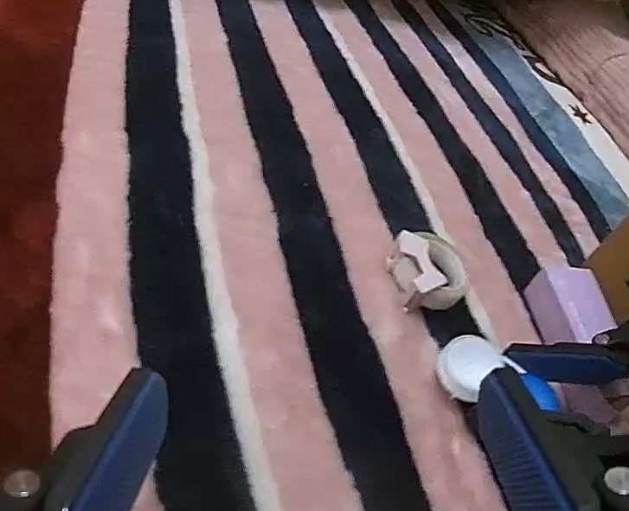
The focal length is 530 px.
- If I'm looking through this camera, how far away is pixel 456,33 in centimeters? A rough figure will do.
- The camera is 54 centimeters from pixel 456,33.
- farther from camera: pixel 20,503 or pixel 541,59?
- Pixel 541,59, by depth.
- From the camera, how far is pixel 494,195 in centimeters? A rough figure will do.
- I'd estimate 34 centimeters.
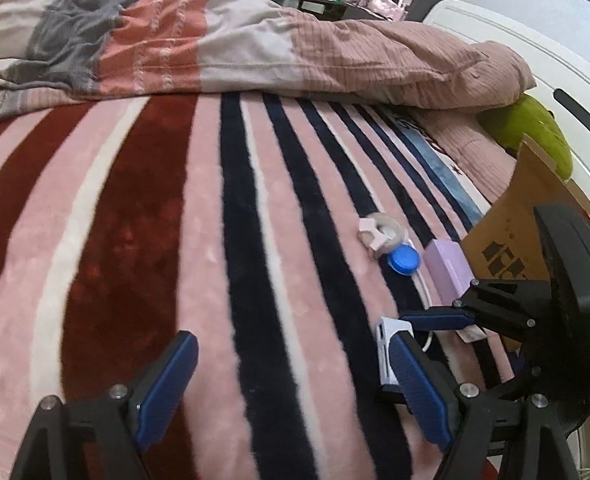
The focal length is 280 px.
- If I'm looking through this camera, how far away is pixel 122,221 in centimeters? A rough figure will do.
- The camera is 18 centimeters from pixel 122,221.
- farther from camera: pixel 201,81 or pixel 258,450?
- Pixel 201,81, by depth.
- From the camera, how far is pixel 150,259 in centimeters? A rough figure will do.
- I'd estimate 17 centimeters.
